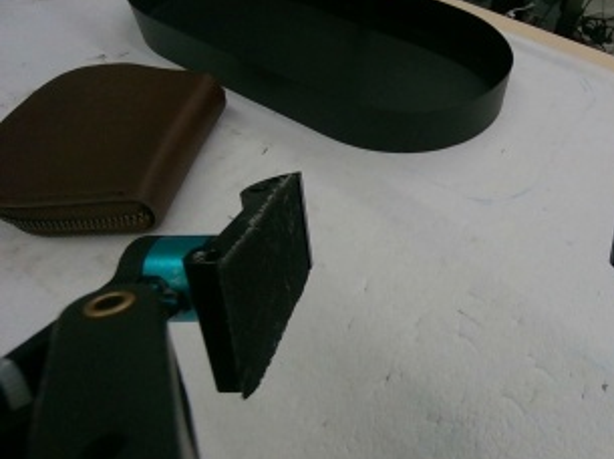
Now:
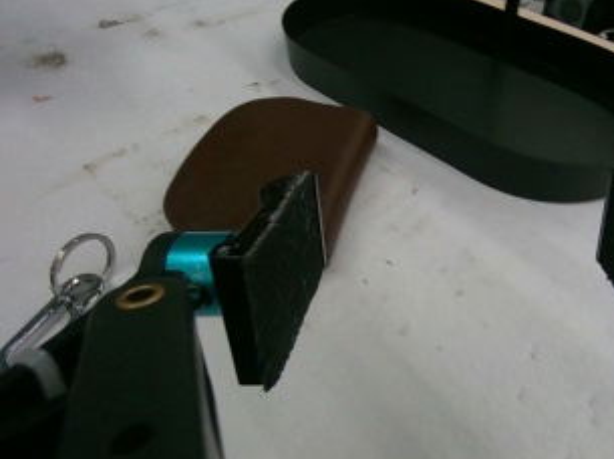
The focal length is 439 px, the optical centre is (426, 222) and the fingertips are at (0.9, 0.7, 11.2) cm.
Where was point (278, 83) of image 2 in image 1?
[128, 55]
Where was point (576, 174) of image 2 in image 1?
[427, 123]
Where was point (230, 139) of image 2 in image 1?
[51, 109]
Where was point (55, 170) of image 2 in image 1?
out of view
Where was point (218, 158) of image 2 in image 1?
[36, 126]
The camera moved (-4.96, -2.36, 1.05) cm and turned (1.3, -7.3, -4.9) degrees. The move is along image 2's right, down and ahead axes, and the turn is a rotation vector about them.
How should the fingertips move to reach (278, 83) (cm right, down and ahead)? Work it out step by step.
Same point in image 1: (128, 55)
Lens distortion: small
With the camera's turn undone = (128, 55) rotated by (-1.3, 7.3, 4.9) degrees = (219, 57)
Disparity in x = 219 − 278 = -59 px
Pixels from centre = 219 − 426 = -207 px
Depth = (focal length × move right − pixels from centre × move ahead) ÷ disparity = (439 × (-4.96) − (-207) × 1.05) ÷ (-59) = (-2177.44 − (-217.35)) ÷ (-59) = -1960.09 ÷ (-59) = 33.2 cm
Right of the camera = (x − centre x) × depth ÷ focal length = (278 − 426) × 33.2 ÷ 439 = -11.2 cm
Down from the camera = (y − centre y) × depth ÷ focal length = (83 − 222) × 33.2 ÷ 439 = -10.5 cm
From the fingertips = (right, down, depth) − fingertips = (-11.2, -10.5, 33.2) − (0.9, 0.7, 11.2) = (-12.1, -11.2, 22.0) cm
Between the fingers? no
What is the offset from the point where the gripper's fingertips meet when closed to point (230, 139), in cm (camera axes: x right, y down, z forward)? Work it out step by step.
Same point in image 1: (51, 109)
Lens distortion: small
With the camera's turn undone = (51, 109) rotated by (-1.3, 7.3, 4.9) degrees = (150, 103)
Disparity in x = 150 − 230 = -80 px
Pixels from centre = 150 − 426 = -276 px
Depth = (focal length × move right − pixels from centre × move ahead) ÷ disparity = (439 × (-4.96) − (-276) × 1.05) ÷ (-80) = (-2177.44 − (-289.8)) ÷ (-80) = -1887.64 ÷ (-80) = 23.6 cm
Right of the camera = (x − centre x) × depth ÷ focal length = (230 − 426) × 23.6 ÷ 439 = -10.5 cm
Down from the camera = (y − centre y) × depth ÷ focal length = (139 − 222) × 23.6 ÷ 439 = -4.5 cm
From the fingertips = (right, down, depth) − fingertips = (-10.5, -4.5, 23.6) − (0.9, 0.7, 11.2) = (-11.4, -5.2, 12.4) cm
Between the fingers? no
